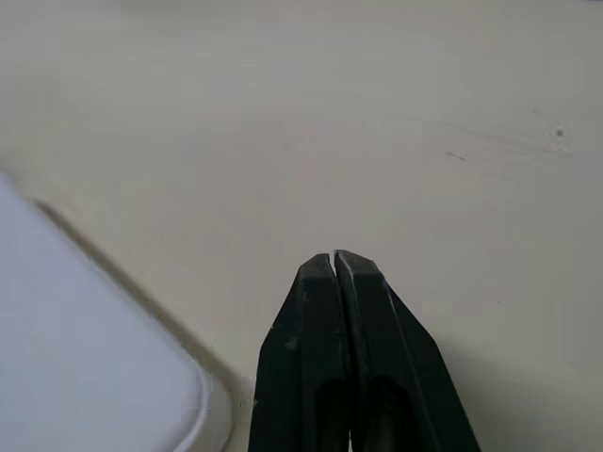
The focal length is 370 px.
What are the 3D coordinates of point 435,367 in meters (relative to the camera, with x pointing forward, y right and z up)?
(0.061, 0.023, -0.024)

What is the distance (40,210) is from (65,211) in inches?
0.63

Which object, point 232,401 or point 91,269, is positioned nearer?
point 232,401

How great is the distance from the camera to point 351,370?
0.203 feet

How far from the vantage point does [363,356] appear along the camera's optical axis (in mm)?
61

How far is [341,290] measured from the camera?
8.0 centimetres

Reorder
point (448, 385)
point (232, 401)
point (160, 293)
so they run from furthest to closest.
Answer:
point (160, 293) > point (232, 401) > point (448, 385)

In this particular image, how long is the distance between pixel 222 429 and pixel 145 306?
63 millimetres

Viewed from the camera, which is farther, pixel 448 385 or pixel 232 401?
pixel 232 401

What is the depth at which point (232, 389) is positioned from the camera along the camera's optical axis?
12.5 centimetres

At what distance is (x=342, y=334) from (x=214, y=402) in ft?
0.251

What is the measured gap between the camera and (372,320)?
67mm

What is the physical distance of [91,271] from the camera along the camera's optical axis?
170 mm

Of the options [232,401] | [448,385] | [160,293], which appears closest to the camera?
[448,385]

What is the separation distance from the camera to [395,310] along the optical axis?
0.230ft

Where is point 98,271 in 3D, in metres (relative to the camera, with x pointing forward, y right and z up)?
(0.169, -0.091, -0.021)

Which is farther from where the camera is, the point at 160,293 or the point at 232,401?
the point at 160,293

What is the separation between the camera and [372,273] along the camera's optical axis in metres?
0.077

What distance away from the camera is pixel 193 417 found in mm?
117

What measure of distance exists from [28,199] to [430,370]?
9.24 inches

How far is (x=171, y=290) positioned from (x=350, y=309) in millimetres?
107

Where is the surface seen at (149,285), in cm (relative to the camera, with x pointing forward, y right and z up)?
(16.0, -6.4, -2.6)
